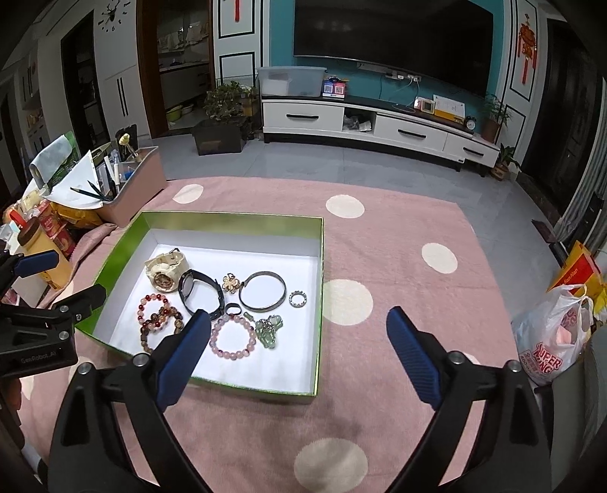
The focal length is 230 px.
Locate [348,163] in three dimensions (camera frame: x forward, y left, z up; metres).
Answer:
(1.530, -0.337, 0.574)

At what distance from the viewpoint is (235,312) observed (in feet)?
0.889

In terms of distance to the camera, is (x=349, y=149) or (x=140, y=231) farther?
(x=349, y=149)

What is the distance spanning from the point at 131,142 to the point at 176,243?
0.309 metres

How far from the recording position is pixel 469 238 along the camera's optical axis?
1.240 feet

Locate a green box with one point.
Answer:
(317, 266)

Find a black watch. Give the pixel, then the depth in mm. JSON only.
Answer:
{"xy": [201, 292], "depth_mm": 288}

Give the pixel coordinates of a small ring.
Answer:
[298,299]

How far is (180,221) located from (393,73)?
1960 millimetres

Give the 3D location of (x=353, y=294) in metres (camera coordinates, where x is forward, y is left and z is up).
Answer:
(0.296, -0.069, -0.063)

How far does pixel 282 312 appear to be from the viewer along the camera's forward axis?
0.274 m

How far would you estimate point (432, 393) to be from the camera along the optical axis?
5.4 cm

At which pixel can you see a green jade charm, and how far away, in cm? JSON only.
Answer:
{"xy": [269, 330], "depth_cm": 24.9}

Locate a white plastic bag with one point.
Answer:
(550, 341)

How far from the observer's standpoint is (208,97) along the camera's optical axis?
4.935ft

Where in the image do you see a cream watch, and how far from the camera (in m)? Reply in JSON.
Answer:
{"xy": [163, 269], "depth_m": 0.263}

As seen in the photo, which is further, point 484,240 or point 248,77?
point 248,77

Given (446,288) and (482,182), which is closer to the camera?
(446,288)

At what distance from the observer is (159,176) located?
1.473ft

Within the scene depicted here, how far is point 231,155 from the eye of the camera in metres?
1.598

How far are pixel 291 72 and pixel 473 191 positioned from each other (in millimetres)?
1622

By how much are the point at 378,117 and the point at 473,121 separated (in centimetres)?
93.3

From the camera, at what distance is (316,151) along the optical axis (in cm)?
164.2
